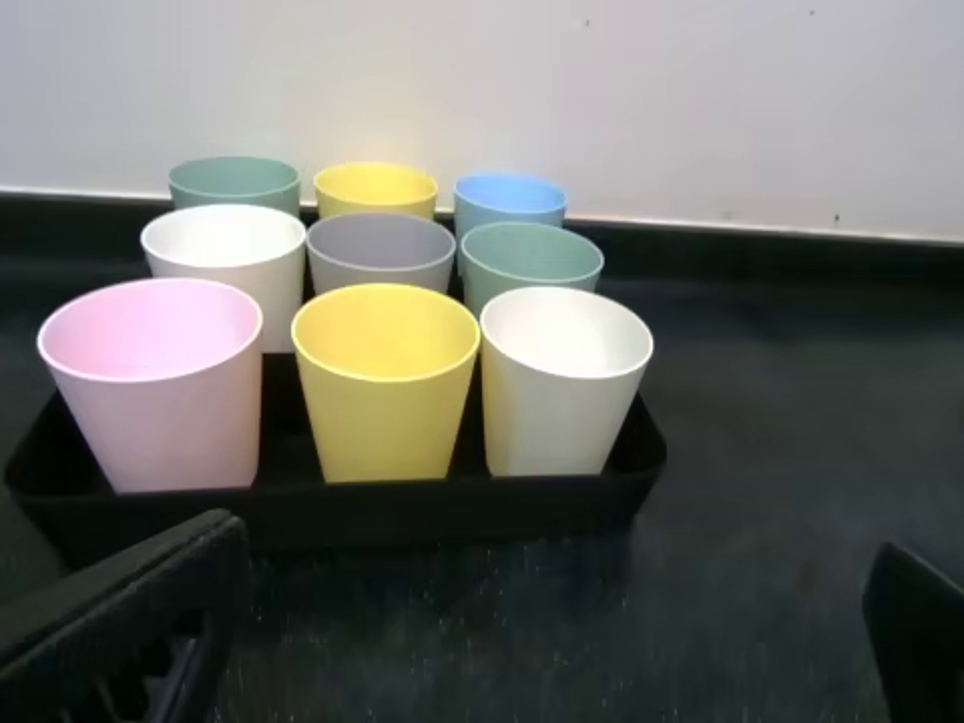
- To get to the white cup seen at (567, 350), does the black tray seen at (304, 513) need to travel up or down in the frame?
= up
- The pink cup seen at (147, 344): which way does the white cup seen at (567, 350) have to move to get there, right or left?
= left
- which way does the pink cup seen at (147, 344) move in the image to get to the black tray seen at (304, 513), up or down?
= down
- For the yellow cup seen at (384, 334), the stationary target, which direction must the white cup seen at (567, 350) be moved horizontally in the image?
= left
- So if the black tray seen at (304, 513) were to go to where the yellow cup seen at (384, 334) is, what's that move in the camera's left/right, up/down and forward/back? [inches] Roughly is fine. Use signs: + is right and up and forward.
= (+1, +3, +1)
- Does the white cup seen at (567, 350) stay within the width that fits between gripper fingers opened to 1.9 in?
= no
